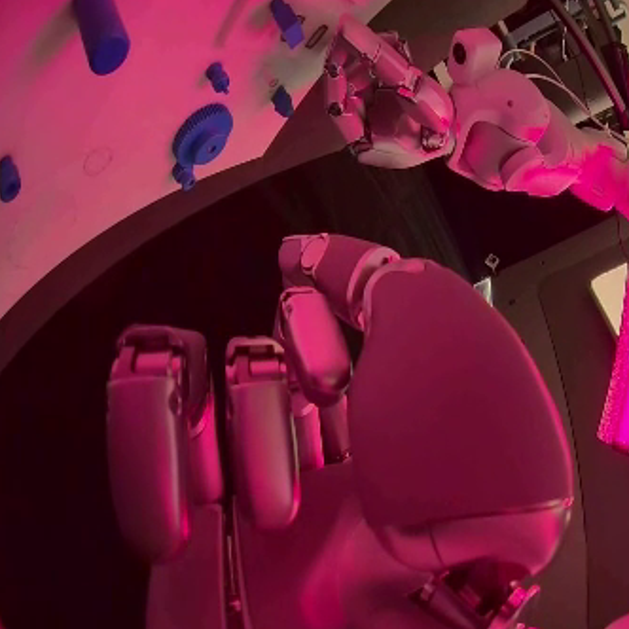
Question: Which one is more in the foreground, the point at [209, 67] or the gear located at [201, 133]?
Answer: point at [209, 67]

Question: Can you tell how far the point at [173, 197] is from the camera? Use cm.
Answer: 28.6

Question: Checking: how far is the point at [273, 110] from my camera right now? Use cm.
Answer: 27.9

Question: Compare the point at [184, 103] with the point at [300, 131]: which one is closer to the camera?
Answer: point at [184, 103]

